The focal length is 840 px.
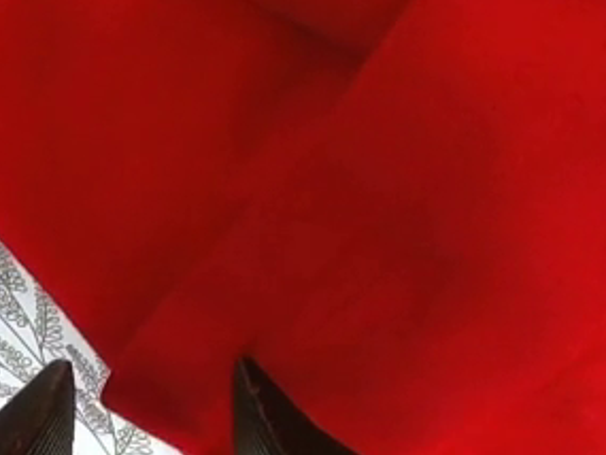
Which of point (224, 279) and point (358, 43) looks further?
point (224, 279)

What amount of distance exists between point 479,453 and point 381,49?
80 mm

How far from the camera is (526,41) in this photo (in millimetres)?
95

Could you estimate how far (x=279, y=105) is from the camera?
118mm

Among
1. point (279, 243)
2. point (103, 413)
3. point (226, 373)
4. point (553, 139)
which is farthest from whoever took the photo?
point (103, 413)

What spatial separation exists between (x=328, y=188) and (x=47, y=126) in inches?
1.71

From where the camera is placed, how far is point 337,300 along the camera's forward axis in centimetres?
12.6

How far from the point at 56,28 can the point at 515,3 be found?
0.060 meters

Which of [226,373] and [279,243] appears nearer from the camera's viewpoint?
[279,243]

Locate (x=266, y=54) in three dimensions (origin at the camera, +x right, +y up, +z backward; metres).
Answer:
(-0.005, 0.023, -0.115)

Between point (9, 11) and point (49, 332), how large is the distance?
77 millimetres

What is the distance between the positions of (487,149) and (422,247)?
0.018m

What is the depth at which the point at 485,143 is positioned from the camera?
0.103m

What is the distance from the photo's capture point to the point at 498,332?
122 millimetres

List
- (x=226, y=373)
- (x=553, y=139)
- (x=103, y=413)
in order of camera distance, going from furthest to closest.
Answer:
(x=103, y=413) → (x=226, y=373) → (x=553, y=139)

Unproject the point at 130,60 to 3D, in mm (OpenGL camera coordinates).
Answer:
(-24, 24, -117)

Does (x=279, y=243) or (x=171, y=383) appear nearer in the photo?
(x=279, y=243)

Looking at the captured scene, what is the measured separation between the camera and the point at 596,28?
0.308 feet

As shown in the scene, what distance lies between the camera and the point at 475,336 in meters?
0.123

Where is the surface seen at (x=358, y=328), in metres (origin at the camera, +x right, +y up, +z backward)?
(0.008, -0.015, -0.128)

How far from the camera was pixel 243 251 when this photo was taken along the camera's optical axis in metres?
0.126

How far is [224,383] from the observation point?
0.146m
